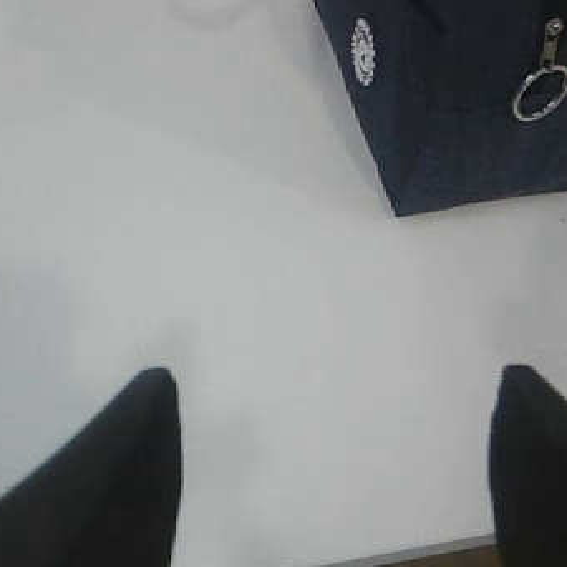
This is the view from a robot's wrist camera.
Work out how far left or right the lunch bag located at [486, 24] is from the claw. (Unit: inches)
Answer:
2.7 inches to the right
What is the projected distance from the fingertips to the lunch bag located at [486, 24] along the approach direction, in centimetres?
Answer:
26.1 centimetres
